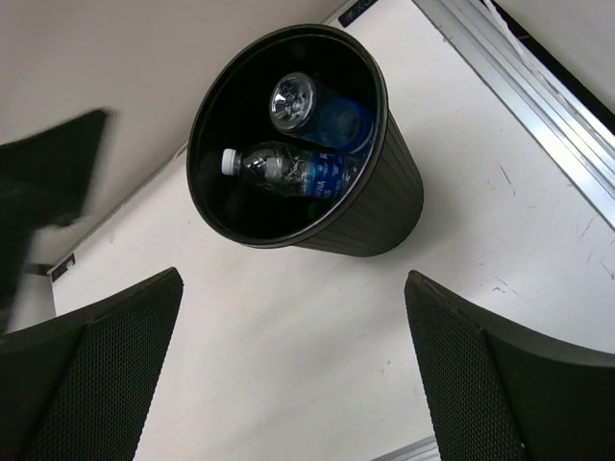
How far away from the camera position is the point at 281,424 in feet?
2.007

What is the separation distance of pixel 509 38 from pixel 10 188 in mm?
640

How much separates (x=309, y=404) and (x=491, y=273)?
1.111 ft

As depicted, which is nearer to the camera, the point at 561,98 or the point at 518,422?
the point at 518,422

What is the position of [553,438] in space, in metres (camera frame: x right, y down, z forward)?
(0.042, 0.034, 0.063)

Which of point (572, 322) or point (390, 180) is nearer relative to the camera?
point (390, 180)

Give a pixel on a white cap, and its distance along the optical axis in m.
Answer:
(229, 161), 0.453 m

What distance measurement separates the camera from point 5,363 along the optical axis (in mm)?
66

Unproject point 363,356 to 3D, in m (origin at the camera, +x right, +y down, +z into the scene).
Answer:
(0.084, 0.181, 0.565)

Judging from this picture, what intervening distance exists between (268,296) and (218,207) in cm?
27.7

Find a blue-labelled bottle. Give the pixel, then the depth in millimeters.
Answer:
[327,115], 382 millimeters

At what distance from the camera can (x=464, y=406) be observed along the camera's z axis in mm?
93

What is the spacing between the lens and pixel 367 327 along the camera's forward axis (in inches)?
22.46

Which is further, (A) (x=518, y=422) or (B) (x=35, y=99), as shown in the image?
(B) (x=35, y=99)

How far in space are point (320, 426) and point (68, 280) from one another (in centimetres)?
78.3

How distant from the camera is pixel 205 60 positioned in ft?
2.319

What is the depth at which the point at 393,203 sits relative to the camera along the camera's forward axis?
43.0 centimetres

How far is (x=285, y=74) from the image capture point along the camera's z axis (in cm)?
45.1

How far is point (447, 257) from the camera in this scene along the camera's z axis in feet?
1.744
